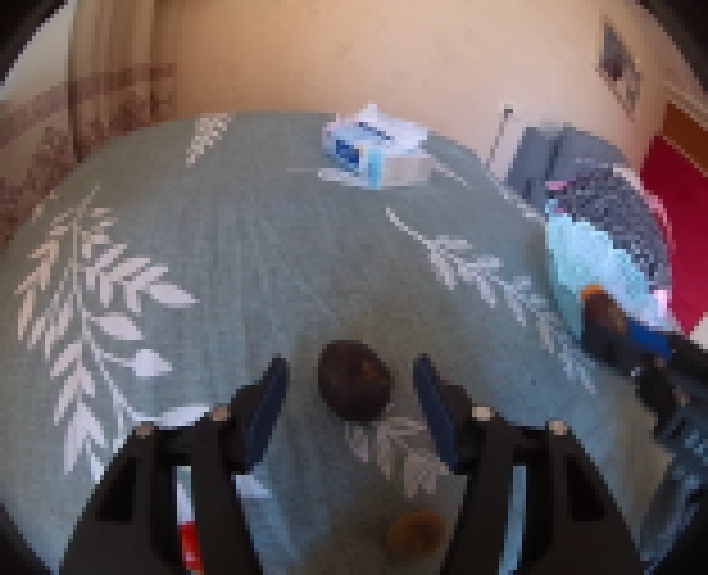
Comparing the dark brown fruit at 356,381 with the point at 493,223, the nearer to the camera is the dark brown fruit at 356,381.
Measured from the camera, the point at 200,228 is 20.0 centimeters away.
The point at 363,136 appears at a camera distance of 29.1 centimeters.
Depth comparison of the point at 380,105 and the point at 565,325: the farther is the point at 380,105.
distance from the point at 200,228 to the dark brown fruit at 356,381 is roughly 17.9 centimeters
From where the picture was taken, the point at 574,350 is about 18.9 centimeters away.
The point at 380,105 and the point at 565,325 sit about 107.8 centimeters from each other.
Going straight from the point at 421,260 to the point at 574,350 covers 17.5 centimeters.
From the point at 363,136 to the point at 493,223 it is 19.4 centimeters.
